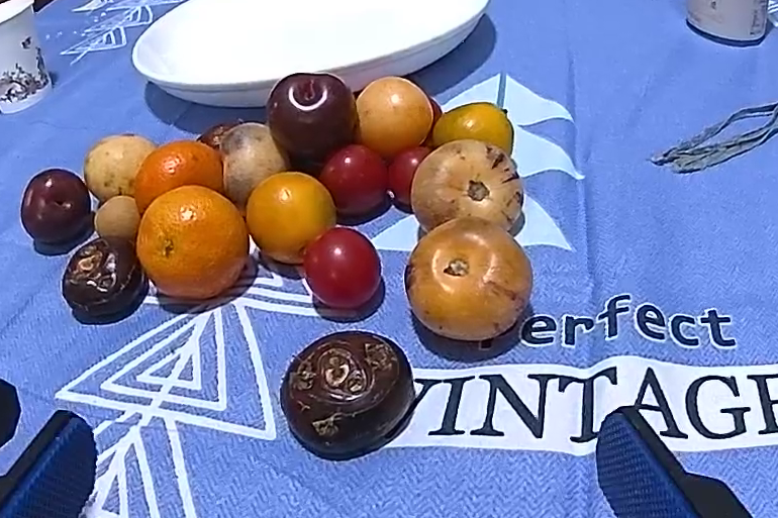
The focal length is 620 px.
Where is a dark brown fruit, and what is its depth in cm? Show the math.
Pixel: (347, 387)
Edge pixels: (286, 416), (410, 370)
Size in the image = √((410 - 286)² + (416 - 370)²) = 132 px
True size ≈ 4.2 cm
Depth = focal length · true size / size in the image = 620 · 4.2 / 132 = 19.7 cm
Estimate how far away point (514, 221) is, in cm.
25.3
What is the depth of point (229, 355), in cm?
23.5
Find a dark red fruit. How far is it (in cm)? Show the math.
Pixel: (342, 268)
Edge pixels: (320, 236), (365, 304)
Size in the image = √((365 - 320)² + (304 - 236)²) = 82 px
True size ≈ 3.1 cm
Depth = focal length · true size / size in the image = 620 · 3.1 / 82 = 23.4 cm
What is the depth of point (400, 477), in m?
0.180
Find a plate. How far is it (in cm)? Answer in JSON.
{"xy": [364, 17], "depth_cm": 46.2}
